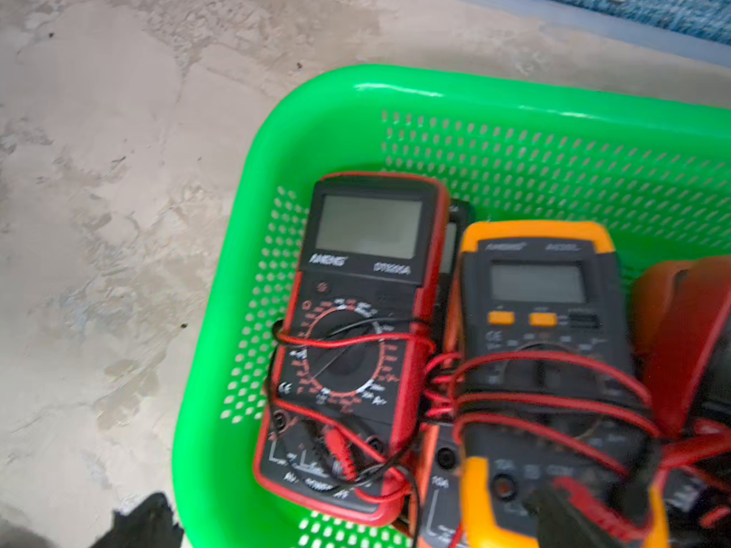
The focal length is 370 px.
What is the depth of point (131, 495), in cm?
28.8
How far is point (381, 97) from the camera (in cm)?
21.3
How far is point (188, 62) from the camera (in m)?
0.342
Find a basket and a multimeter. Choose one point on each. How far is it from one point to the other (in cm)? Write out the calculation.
Basket: pixel (698, 181), depth ≈ 21.3 cm
Multimeter: pixel (346, 389), depth ≈ 20.7 cm
Difference in the image plane ≈ 22.9 cm
Depth difference = 21.3 - 20.7 = 0.6 cm
Distance = √(difference in the image plane² + depth difference²) = √(22.9² + 0.6²) = 22.9 cm
